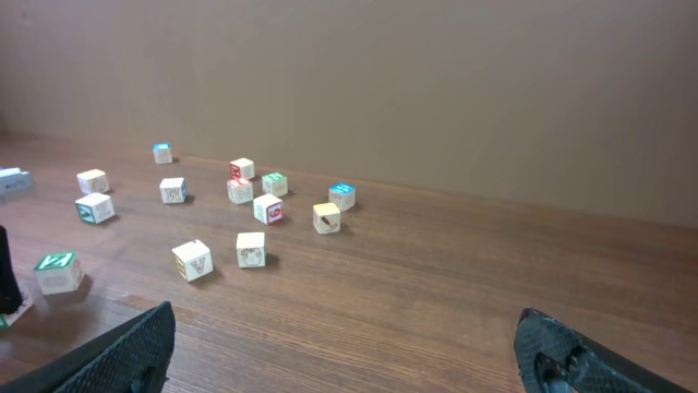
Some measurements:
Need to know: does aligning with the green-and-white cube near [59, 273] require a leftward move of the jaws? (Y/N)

Y

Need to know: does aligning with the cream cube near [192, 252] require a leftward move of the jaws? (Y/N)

Y

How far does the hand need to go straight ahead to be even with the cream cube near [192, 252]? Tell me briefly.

About 249 mm, forward only.

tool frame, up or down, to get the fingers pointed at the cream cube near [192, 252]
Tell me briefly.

Move down.

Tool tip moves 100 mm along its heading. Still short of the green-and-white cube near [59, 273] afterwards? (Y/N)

Y

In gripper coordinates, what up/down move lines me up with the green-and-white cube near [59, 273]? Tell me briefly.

You'd move 147 mm down.

